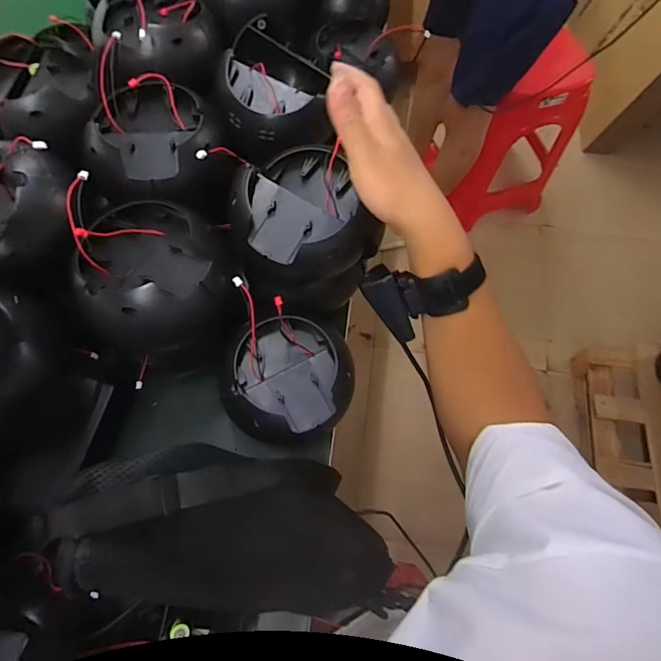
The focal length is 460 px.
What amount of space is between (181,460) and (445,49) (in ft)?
3.929

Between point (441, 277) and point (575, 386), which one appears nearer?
point (441, 277)

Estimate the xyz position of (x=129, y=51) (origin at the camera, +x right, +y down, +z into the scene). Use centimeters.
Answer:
(-20.1, -27.9, 45.9)

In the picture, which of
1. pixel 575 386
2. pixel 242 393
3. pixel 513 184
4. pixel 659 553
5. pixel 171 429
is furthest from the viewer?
pixel 513 184

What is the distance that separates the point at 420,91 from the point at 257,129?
0.934 m

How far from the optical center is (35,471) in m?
0.389

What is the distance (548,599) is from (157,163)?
42.4 centimetres

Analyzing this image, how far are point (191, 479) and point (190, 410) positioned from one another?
0.165 meters

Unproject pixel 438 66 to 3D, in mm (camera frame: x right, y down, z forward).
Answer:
(275, -675, 1184)

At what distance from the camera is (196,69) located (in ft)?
1.572

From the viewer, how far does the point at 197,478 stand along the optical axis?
0.343m

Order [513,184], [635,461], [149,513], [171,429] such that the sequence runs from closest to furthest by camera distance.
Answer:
[149,513]
[171,429]
[635,461]
[513,184]

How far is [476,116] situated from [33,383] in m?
0.968

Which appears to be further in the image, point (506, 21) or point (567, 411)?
point (567, 411)

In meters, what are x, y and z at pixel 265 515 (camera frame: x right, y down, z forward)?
(-0.052, 0.147, 0.367)

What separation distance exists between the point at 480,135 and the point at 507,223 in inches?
21.10

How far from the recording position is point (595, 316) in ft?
4.291

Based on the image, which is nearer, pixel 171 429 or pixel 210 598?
pixel 210 598

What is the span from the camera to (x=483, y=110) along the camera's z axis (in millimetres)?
983

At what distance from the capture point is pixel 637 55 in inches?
54.69

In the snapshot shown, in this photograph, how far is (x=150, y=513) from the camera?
0.306 m

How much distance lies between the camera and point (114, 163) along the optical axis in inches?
16.02

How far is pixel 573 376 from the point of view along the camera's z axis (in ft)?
4.175
